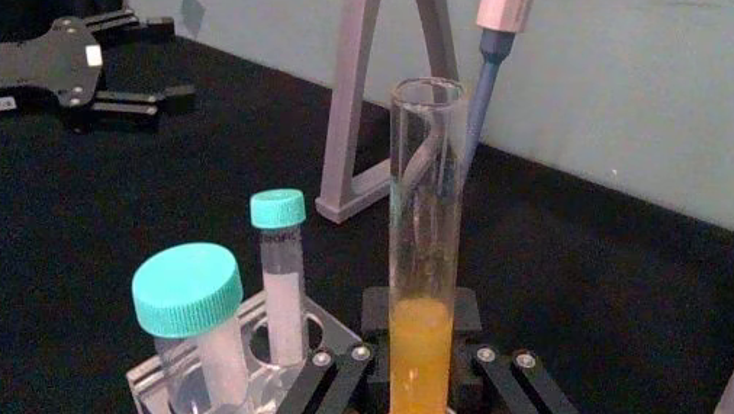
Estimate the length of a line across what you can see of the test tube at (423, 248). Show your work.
Physical span ≈ 1.5 cm
Edges: (390, 248), (457, 249)
Span in the image = √((457 − 390)² + (249 − 248)²) = 67 px
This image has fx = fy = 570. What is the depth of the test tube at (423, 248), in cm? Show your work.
Distance from the camera = focal length × physical span ÷ span in the image = 570 × 1.5 ÷ 67 = 12.8 cm
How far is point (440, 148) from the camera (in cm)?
11.3
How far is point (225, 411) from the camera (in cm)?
20.1
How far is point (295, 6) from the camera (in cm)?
65.5
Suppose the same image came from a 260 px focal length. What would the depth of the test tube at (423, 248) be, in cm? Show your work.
Distance from the camera = focal length × physical span ÷ span in the image = 260 × 1.5 ÷ 67 = 5.8 cm
